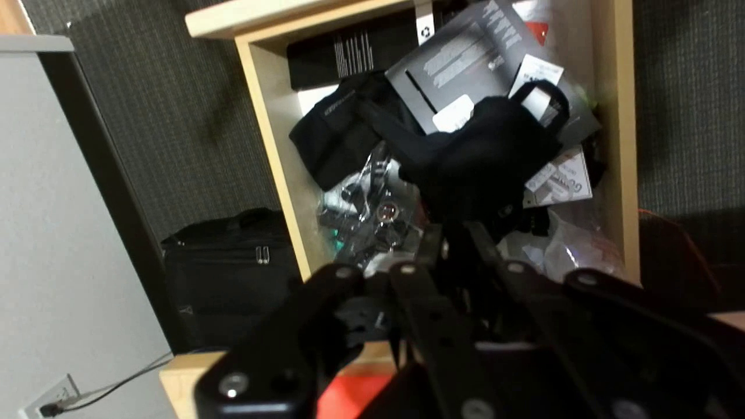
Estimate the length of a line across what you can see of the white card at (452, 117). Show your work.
Actual size ≈ 3.9 cm
Opposite edges: (438, 128), (472, 103)
Size in the image = √((472 − 438)² + (128 − 103)²) = 42 px
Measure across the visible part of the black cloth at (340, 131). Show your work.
Actual size ≈ 12.6 cm
Opposite edges: (301, 157), (397, 95)
Size in the image = √((397 − 301)² + (157 − 95)²) = 114 px
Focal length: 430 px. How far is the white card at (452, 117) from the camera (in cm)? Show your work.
Depth = focal length × actual size / size in the image = 430 × 3.9 / 42 = 39.9 cm
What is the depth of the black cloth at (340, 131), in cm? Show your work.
Depth = focal length × actual size / size in the image = 430 × 12.6 / 114 = 47.5 cm
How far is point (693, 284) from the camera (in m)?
0.970
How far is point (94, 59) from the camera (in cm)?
118.8
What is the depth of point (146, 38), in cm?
112.9
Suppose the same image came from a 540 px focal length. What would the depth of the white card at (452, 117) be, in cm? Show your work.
Depth = focal length × actual size / size in the image = 540 × 3.9 / 42 = 50.1 cm
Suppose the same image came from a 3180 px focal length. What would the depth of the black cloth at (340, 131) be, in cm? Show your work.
Depth = focal length × actual size / size in the image = 3180 × 12.6 / 114 = 351.5 cm
